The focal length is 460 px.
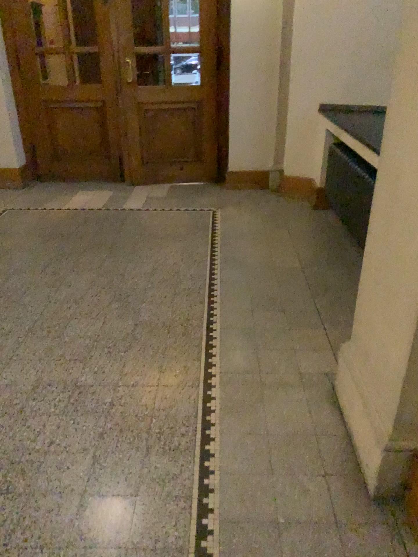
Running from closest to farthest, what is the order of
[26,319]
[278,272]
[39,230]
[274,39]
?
[26,319], [278,272], [39,230], [274,39]

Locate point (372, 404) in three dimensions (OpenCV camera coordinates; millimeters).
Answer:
(586, 472, 1644)

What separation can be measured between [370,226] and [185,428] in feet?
3.71

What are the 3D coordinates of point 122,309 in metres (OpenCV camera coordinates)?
(-0.54, 0.23, 2.90)

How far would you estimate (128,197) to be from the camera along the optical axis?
16.3 feet

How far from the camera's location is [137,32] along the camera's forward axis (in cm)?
478

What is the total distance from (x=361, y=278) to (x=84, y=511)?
1.32 metres

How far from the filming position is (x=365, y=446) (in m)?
1.68

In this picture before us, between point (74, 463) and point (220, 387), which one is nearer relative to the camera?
point (74, 463)

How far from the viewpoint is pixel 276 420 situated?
2012 mm

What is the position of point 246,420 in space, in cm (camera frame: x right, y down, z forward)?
(17, 65, 202)

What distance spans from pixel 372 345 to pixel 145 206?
3.41 metres

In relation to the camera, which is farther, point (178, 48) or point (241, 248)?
point (178, 48)

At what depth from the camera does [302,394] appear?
217 cm

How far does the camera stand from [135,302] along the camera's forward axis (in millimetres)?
2969

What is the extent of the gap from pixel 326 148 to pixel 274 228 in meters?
0.81

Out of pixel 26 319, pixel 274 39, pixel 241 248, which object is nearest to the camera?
pixel 26 319

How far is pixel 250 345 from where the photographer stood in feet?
8.27

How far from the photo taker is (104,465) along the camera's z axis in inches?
70.9

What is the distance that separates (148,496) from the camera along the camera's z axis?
5.51ft

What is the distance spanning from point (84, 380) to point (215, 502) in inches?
36.4

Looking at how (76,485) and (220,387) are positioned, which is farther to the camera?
(220,387)

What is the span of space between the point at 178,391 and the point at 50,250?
207 centimetres
